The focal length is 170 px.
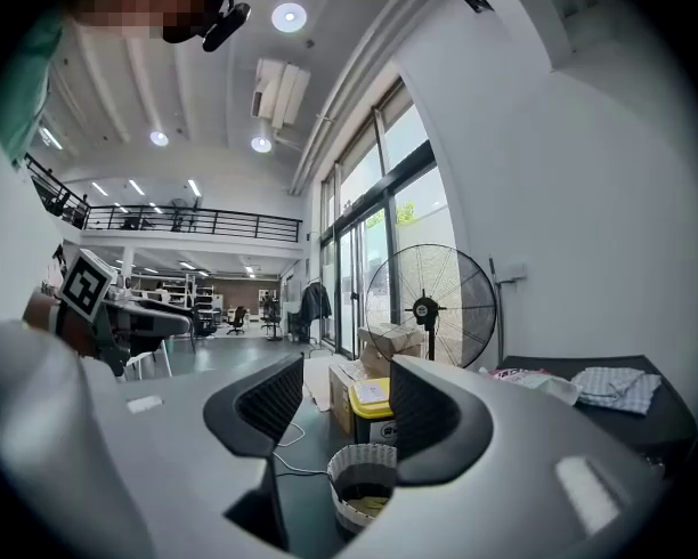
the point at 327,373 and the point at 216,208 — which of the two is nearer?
the point at 327,373

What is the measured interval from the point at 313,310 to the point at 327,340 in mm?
1045

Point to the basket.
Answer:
(360, 487)

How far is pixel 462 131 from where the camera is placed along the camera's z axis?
0.92 m

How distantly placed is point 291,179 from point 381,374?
568.4cm

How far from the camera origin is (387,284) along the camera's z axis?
6.877 feet

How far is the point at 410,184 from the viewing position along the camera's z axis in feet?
6.06

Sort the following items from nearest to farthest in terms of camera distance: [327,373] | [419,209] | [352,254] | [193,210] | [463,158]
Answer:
[463,158], [419,209], [327,373], [352,254], [193,210]

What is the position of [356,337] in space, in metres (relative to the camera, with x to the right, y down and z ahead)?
(0.121, 0.925, 2.718)

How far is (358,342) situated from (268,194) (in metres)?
4.91

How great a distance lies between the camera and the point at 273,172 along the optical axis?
453.7 centimetres

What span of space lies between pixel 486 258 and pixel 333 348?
3.22m

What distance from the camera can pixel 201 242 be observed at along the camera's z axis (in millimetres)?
3778

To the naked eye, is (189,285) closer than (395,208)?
No

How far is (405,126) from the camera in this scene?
5.907 ft

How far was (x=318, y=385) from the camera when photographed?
6.622 feet

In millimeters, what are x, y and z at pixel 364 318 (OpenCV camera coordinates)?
(231, 591, 2570)

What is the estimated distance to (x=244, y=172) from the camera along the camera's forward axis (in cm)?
413.8
